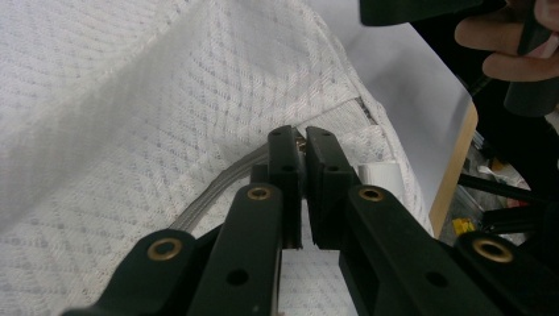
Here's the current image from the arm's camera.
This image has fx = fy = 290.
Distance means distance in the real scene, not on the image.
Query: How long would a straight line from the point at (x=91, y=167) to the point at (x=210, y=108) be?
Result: roughly 6.0 cm
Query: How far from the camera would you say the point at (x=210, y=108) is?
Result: roughly 14.9 cm
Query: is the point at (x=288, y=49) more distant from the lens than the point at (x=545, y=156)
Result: nope
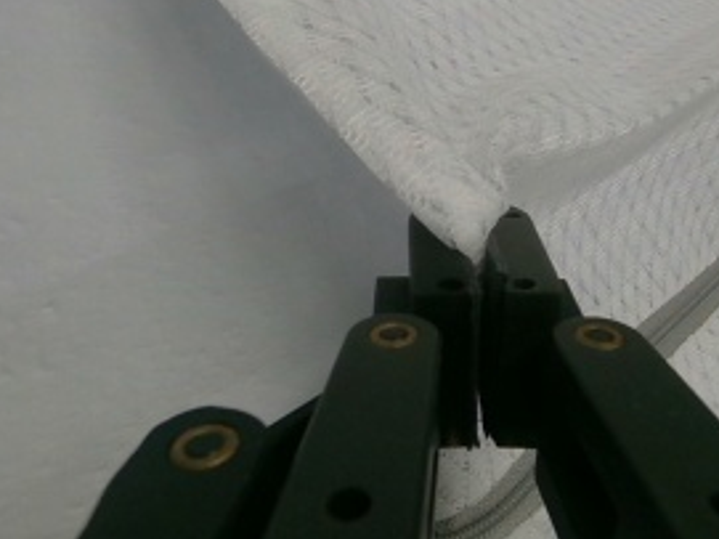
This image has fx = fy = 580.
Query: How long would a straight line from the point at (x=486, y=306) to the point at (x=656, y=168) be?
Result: roughly 10.7 cm
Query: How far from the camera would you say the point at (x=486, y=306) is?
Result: roughly 8.5 cm
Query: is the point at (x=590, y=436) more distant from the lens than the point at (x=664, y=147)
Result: nope
